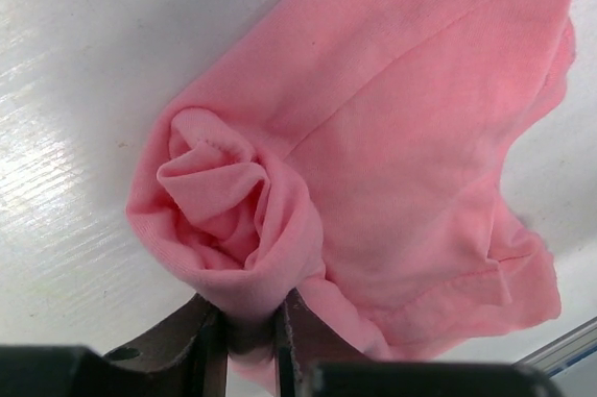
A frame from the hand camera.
please estimate depth for the fabric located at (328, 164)
Use inches.
Answer:
Approximately 5.7 in.
What's the sideways correction so the jaws line up with the fabric? Use inches.
Answer:
Close to 1.0 in right.
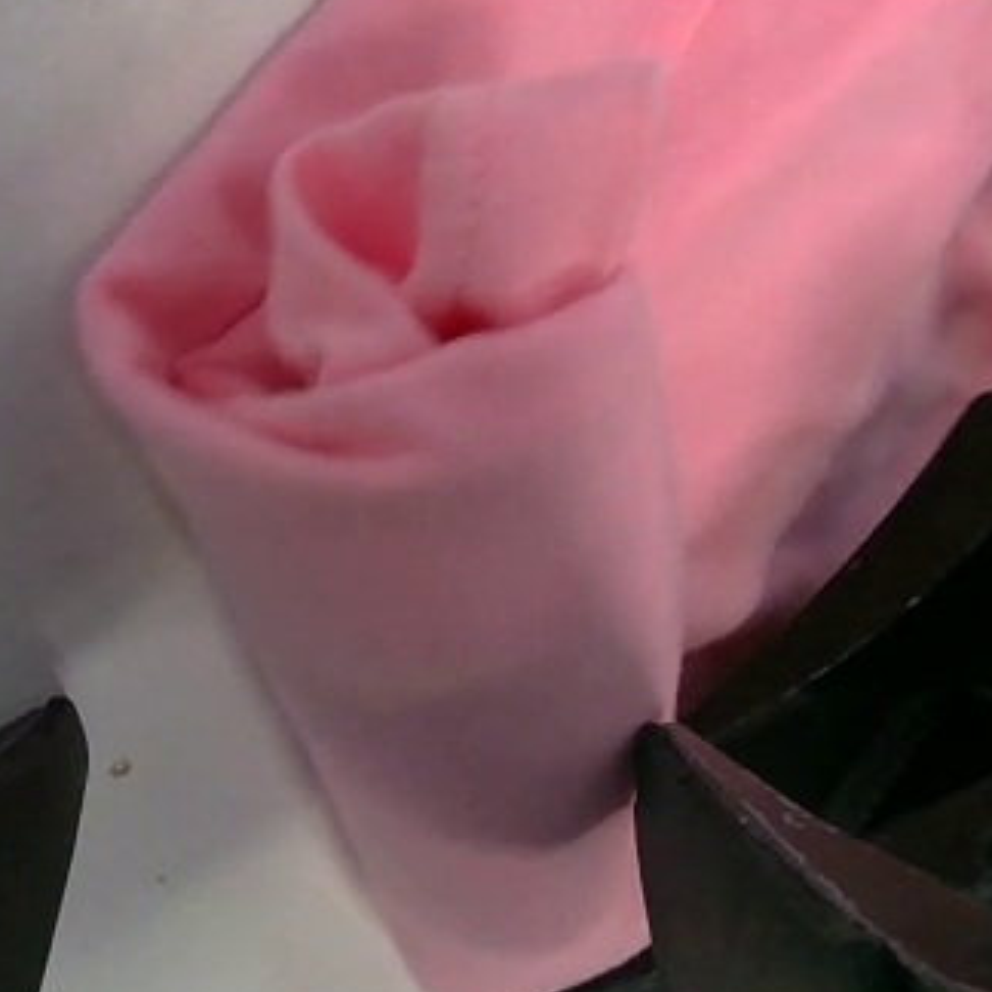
please estimate depth for the fabric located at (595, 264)
Use inches.
Answer:
Approximately 5.1 in.
What's the sideways correction so the jaws line up with the fabric? Use inches.
Answer:
Close to 1.0 in right.
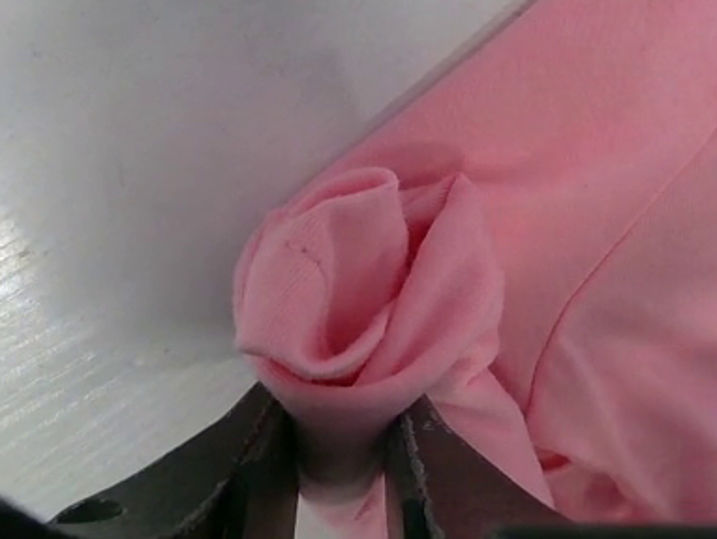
please estimate depth for the fabric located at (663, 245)
Use inches.
Answer:
Approximately 6.9 in.
What's the sideways correction so the jaws line up with the fabric? Use inches.
Answer:
Close to 2.9 in right.
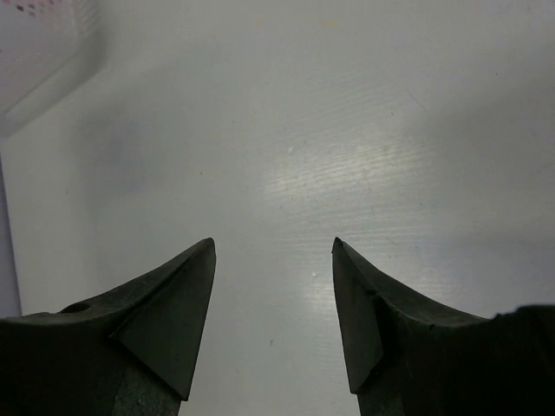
please estimate depth for the basket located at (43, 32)
Use inches.
Answer:
Approximately 15.8 in.
What's the sideways correction so the jaws line up with the basket? Use inches.
Answer:
Close to 11.2 in left.
